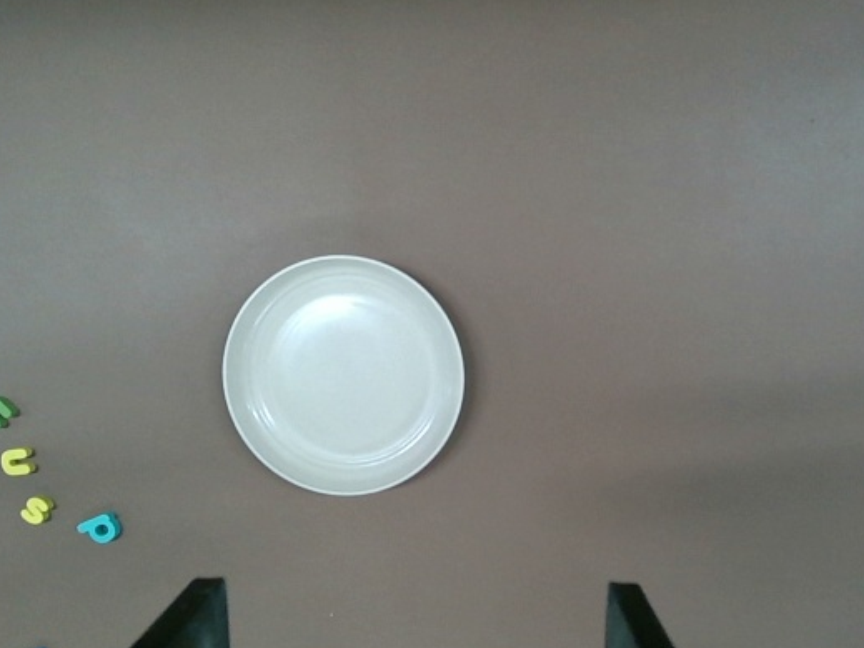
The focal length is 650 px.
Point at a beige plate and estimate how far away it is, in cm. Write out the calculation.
Location: (345, 375)
Edges: (257, 289), (430, 462)
Size in pixels = sqrt((430 - 257)**2 + (462 - 289)**2) = 245 px
True size ~ 20.0 cm
Distance = focal length * true size / size in pixels = 650 * 20.0 / 245 = 53.1 cm
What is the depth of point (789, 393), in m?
0.542
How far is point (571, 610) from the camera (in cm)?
57.1
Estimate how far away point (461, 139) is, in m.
0.524
